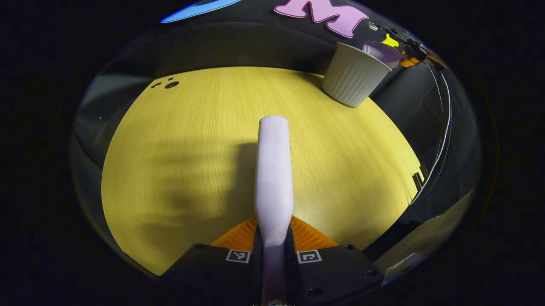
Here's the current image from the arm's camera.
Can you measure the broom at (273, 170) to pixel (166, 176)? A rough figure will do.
approx. 18 cm
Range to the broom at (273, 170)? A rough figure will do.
approx. 12 cm
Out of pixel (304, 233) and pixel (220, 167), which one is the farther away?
pixel (220, 167)
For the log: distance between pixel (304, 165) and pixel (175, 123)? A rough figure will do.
approx. 28 cm
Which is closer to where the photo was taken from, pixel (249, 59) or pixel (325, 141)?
pixel (325, 141)
